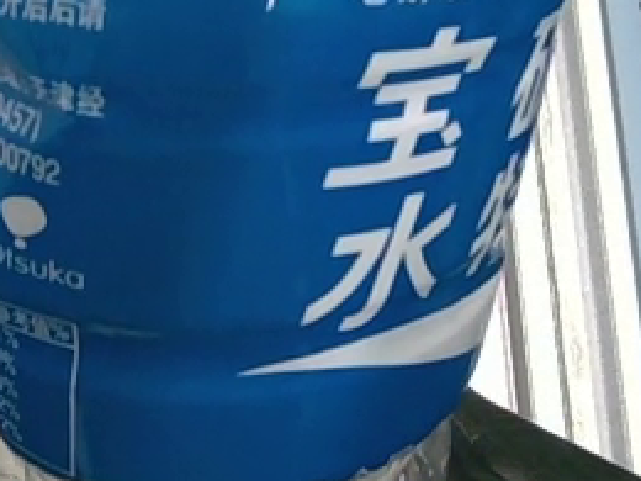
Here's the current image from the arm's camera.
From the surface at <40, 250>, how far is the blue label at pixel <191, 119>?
15 mm
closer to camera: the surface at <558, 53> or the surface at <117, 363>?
The surface at <117, 363>
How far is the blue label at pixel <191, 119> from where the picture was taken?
56 mm
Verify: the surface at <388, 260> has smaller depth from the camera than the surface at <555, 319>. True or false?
True
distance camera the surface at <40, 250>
63 mm
